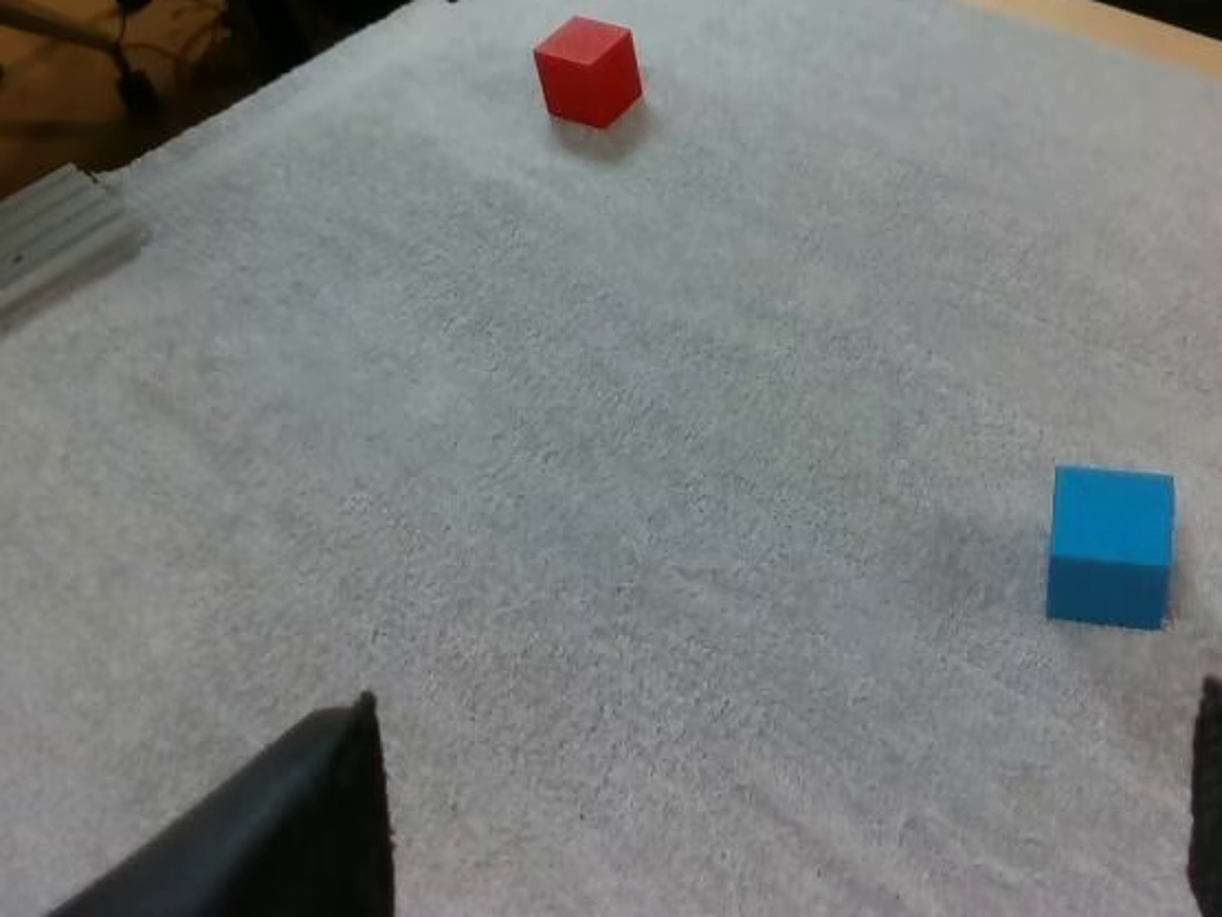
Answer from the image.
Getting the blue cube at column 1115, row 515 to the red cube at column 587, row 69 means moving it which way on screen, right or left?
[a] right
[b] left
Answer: b
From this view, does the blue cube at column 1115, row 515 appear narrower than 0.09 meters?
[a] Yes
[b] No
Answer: a
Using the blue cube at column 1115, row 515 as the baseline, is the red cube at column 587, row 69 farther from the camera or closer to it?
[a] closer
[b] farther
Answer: b
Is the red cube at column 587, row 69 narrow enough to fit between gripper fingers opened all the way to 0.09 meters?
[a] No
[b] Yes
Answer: b
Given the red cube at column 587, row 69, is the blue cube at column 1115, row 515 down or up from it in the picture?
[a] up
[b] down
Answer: b
